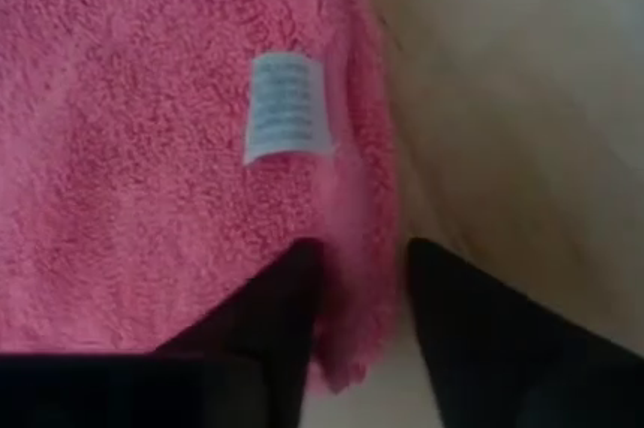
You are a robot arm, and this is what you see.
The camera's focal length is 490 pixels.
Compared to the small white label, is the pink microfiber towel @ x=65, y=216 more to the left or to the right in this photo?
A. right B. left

B

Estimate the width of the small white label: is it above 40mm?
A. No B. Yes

A

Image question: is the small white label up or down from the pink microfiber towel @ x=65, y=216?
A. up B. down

A

